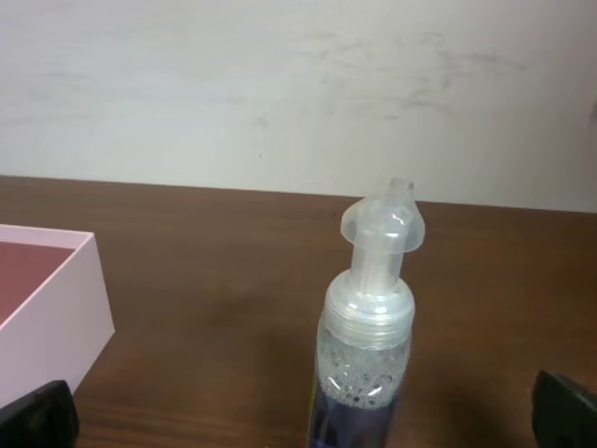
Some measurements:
### What's the straight-line gap from fingertip to the bottle seen at (364, 327)? Use inches. Roughly is fine.
4 inches.

